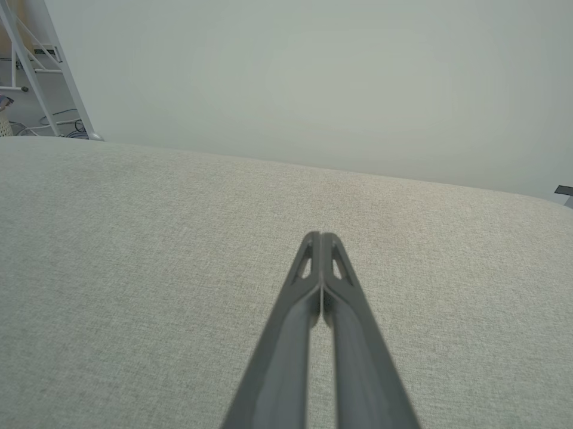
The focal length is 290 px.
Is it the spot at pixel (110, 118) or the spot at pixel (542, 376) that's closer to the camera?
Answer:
spot at pixel (542, 376)
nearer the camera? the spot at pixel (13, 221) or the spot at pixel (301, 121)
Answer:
spot at pixel (13, 221)
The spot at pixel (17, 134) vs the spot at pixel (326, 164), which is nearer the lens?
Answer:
spot at pixel (326, 164)
